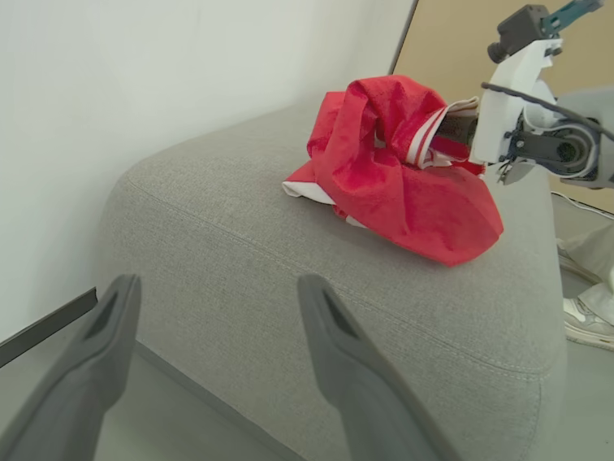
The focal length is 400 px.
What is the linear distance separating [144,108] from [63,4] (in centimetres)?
19.6

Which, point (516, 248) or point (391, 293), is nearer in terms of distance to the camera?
point (391, 293)

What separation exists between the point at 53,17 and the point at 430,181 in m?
0.420

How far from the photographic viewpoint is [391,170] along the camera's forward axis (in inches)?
14.24

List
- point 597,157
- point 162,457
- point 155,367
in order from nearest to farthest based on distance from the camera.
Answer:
point 597,157 → point 162,457 → point 155,367

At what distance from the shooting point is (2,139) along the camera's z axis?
38.8 cm

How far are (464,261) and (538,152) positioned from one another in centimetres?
10.7

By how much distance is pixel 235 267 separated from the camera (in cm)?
40.7

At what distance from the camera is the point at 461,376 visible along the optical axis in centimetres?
35.4

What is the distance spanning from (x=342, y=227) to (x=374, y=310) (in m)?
0.096

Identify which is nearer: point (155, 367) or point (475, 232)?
point (475, 232)

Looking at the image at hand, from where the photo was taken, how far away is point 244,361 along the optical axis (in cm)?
42.4

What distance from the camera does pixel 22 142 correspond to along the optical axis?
1.349ft

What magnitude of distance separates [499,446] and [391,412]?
35.9cm

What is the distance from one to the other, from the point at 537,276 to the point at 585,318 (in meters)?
0.639

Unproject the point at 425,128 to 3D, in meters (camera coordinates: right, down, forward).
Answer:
(0.098, -0.087, 0.360)

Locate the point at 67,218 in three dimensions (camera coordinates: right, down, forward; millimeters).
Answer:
(-345, -18, 524)

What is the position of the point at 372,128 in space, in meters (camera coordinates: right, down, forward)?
(0.056, -0.090, 0.368)

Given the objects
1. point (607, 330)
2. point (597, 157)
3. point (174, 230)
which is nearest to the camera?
point (597, 157)

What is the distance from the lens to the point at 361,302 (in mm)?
377

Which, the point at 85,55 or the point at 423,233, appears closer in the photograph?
the point at 423,233

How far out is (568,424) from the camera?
757 mm

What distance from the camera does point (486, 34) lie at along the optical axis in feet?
4.949
